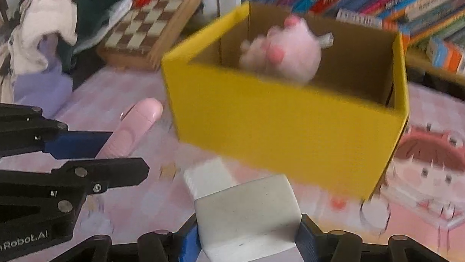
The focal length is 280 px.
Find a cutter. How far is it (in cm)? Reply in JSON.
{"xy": [133, 131], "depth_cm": 15.4}
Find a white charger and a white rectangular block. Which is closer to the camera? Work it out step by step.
White charger: at (208, 179), depth ≈ 27.7 cm
White rectangular block: at (248, 221), depth ≈ 12.3 cm
Compare the depths: 12.3 < 27.7
Closer: white rectangular block
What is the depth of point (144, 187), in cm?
30.2
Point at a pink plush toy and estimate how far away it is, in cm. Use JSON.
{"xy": [284, 50], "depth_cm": 30.3}
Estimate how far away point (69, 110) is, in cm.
41.0
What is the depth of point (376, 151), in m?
0.23
